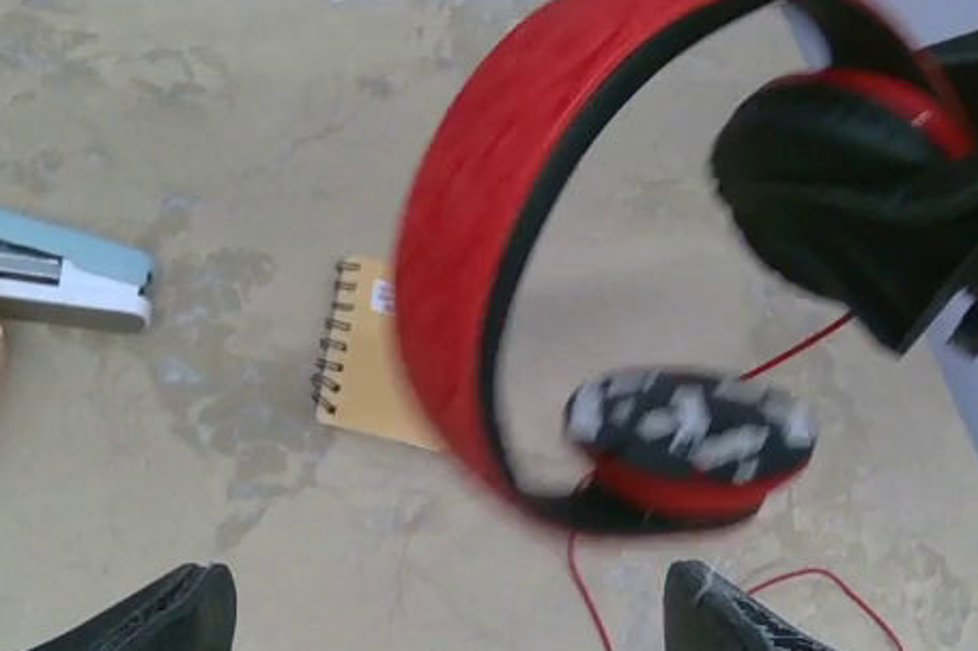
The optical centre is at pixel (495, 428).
Query: Give the vector from the gripper fingertips to the yellow spiral notebook in inches, in the camera frame with x right, y down, z forward.
Result: -2.6, -1.6, 14.5
Query: Vector, fingertips to the red headset, camera axes x right, y down, z forward, inches.
Result: 3.0, -0.8, 6.7
Query: Please determine the vector pointing from the gripper's fingertips to the blue-and-white stapler, with components in inches along the camera axes (x right, y down, z forward).
Result: -8.5, -4.0, 12.0
